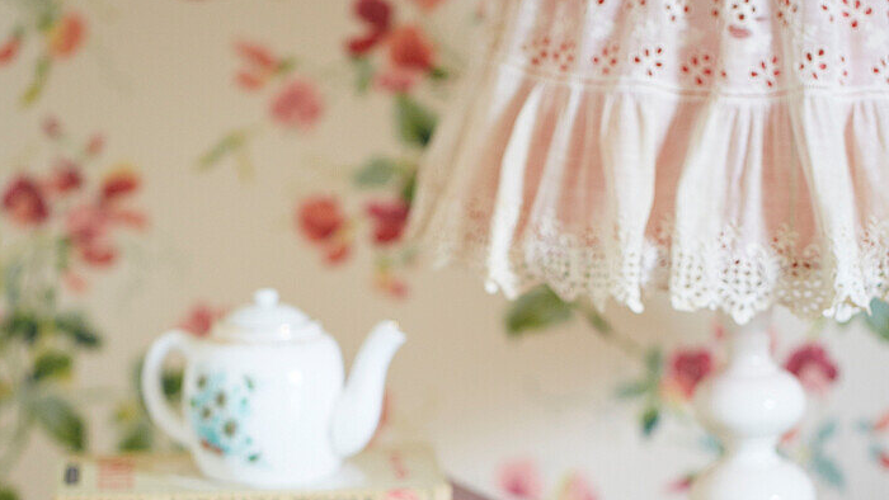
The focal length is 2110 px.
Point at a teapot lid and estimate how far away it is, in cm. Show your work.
Position in the image: (267, 320)
Edges: (216, 324), (316, 321)
Size in the image = √((316 - 216)² + (324 - 321)²) = 100 px
Real size ≈ 4.8 cm
Depth = focal length × real size / size in the image = 2110 × 4.8 / 100 = 101.3 cm
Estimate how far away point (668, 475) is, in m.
1.228
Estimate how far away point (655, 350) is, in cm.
121.8
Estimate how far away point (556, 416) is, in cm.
123.3
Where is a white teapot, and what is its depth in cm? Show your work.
Position in the image: (269, 395)
Edges: (144, 397), (381, 391)
Size in the image = √((381 - 144)² + (397 - 391)²) = 237 px
Real size ≈ 11.3 cm
Depth = focal length × real size / size in the image = 2110 × 11.3 / 237 = 100.6 cm
